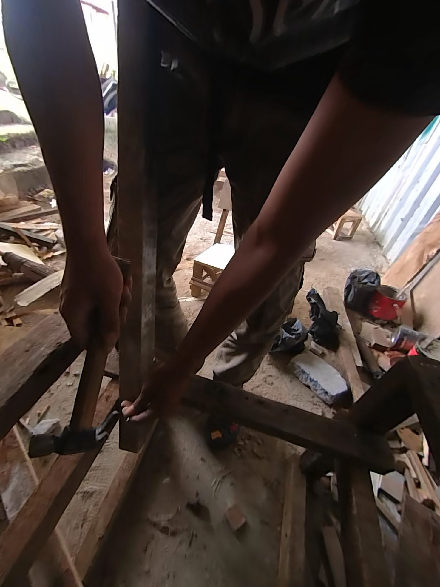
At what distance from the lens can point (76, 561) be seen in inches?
18.57

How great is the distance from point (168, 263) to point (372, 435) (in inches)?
20.85

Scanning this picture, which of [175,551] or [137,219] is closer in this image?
[137,219]

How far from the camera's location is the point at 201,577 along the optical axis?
20.07 inches

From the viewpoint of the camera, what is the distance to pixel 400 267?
138.8 centimetres

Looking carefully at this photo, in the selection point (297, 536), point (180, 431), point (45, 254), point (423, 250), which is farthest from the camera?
point (45, 254)

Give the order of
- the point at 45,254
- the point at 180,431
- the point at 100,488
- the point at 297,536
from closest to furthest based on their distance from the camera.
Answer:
the point at 297,536 → the point at 100,488 → the point at 180,431 → the point at 45,254

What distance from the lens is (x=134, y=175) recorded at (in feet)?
1.210

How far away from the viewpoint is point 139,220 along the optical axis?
379 millimetres

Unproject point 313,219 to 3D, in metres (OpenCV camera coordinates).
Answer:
(0.095, -0.074, 0.244)

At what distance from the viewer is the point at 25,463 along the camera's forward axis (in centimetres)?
56.4

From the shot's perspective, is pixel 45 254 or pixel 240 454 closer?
pixel 240 454

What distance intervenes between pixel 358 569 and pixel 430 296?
1271 millimetres

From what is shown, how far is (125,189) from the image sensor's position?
1.237ft

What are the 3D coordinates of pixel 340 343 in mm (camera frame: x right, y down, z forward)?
(537, 224, 1044)

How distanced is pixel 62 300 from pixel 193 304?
0.998m

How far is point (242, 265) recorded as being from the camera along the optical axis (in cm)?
28.4

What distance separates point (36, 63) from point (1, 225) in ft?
5.278

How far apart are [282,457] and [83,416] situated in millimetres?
673

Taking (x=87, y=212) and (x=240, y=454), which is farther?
(x=240, y=454)

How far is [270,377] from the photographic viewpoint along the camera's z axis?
3.071ft

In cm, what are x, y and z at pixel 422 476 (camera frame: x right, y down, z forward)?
(60.5, 54.7, 68.2)

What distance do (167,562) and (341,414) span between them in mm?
526
